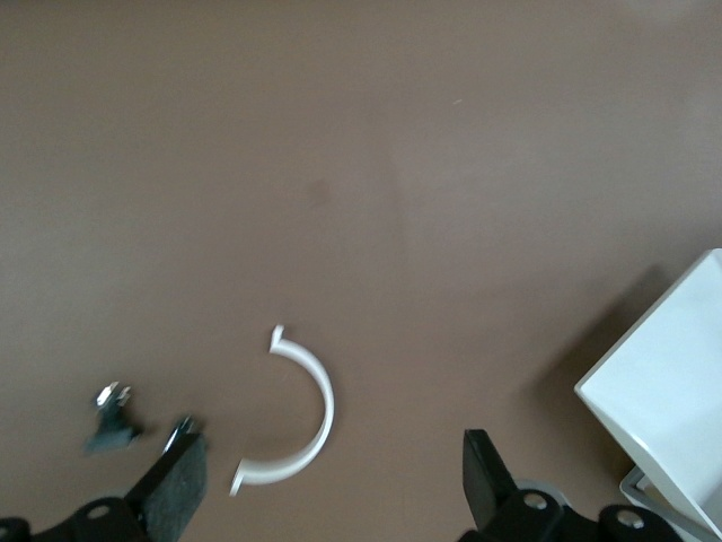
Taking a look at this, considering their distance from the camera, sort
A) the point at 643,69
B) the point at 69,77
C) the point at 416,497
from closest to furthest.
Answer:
the point at 69,77 < the point at 416,497 < the point at 643,69

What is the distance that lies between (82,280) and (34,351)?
9.4 cm

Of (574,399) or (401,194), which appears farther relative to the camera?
(574,399)

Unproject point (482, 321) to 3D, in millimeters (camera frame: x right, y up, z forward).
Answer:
(151, -58, 562)

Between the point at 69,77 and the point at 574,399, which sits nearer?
the point at 69,77

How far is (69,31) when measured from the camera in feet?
1.578

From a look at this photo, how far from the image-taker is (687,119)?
602mm

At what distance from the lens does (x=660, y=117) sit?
0.596 metres

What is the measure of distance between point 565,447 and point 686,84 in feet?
1.728

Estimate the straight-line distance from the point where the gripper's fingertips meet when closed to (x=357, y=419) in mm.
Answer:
392

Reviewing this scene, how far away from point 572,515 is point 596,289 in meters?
0.548

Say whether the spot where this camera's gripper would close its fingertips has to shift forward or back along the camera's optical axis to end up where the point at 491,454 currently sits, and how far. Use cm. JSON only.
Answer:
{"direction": "back", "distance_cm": 3.4}

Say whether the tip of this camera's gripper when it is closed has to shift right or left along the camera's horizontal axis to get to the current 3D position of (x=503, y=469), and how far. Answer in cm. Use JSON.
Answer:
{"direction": "right", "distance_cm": 4.9}

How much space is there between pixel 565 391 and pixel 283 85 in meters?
0.532

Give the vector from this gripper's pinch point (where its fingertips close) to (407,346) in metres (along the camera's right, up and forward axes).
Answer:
(0.064, -0.025, 0.383)

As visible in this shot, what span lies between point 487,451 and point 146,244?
474 mm

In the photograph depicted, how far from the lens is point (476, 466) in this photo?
131mm

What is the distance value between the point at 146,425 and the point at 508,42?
64.7 centimetres

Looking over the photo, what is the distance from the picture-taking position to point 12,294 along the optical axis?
47.7 cm

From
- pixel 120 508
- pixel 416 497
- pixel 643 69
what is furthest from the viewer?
pixel 643 69

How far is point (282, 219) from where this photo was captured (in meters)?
0.521

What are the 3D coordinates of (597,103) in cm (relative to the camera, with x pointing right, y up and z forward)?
(31.2, 23.1, 58.1)

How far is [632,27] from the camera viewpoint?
58.7 cm

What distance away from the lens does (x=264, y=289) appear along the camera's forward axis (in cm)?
51.9

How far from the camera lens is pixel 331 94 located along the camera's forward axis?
526 mm

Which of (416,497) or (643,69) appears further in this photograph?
(643,69)

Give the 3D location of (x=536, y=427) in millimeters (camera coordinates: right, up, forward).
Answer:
(228, -200, 576)
